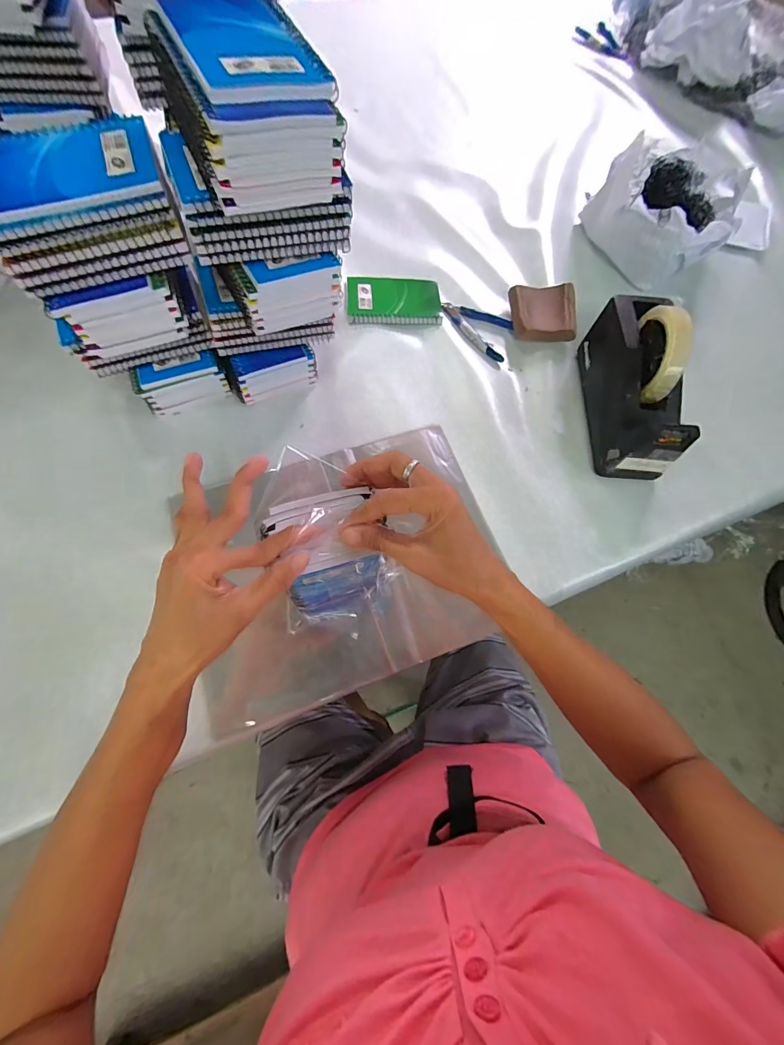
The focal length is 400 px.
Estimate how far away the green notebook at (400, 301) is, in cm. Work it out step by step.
Edges: (345, 301), (441, 301)
Real size ≈ 13.3 cm
Size in the image = 441 - 345 = 96 px
Depth = focal length × real size / size in the image = 400 × 13.3 / 96 = 55.4 cm
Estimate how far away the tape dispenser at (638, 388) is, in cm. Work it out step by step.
Edges: (630, 295), (646, 479)
Real size ≈ 21.4 cm
Size in the image = √((646 - 630)² + (479 - 295)²) = 185 px
Depth = focal length × real size / size in the image = 400 × 21.4 / 185 = 46.3 cm
